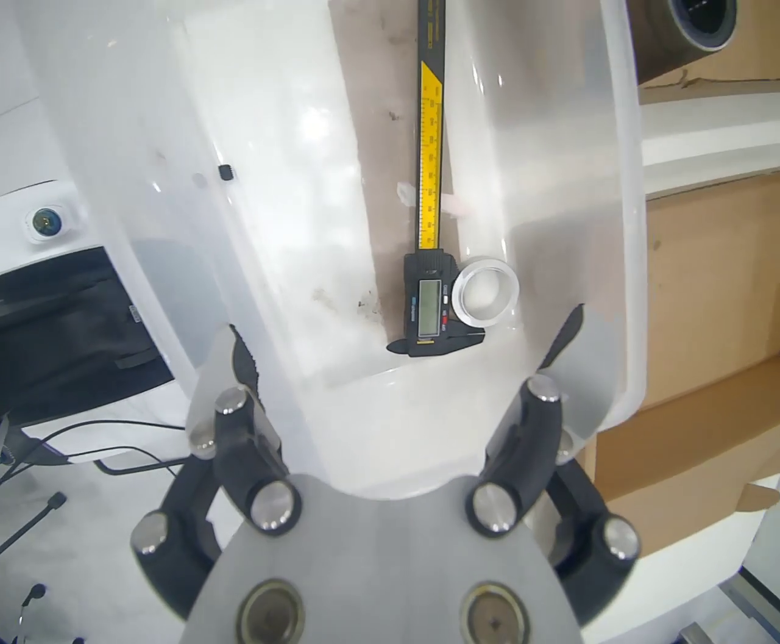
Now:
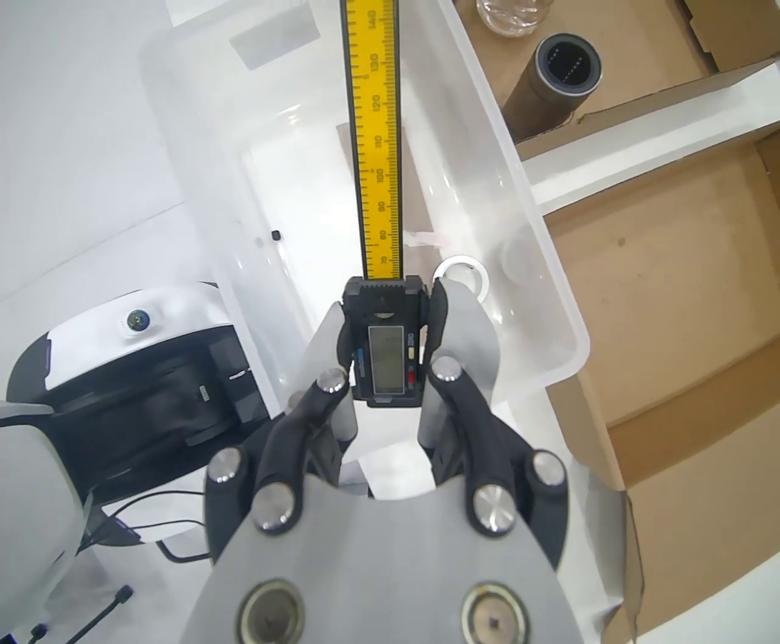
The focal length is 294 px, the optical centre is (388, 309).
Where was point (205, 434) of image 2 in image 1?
[138, 358]
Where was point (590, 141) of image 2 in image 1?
[665, 110]
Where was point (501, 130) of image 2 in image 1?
[624, 69]
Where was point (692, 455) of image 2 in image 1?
[658, 480]
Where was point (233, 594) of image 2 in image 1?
on the gripper
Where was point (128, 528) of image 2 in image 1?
[54, 449]
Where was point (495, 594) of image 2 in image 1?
on the gripper
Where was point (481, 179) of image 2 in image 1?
[547, 132]
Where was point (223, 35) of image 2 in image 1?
out of view
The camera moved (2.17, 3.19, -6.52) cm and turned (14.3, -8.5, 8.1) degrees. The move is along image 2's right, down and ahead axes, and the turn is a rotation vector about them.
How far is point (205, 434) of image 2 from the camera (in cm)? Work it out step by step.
In image 1: (138, 358)
Lens distortion: too large to triangulate
Depth by eye ≈ 74.1 cm
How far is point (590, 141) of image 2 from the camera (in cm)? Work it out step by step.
In image 1: (665, 110)
Lens distortion: too large to triangulate
Depth by eye ≈ 26.2 cm
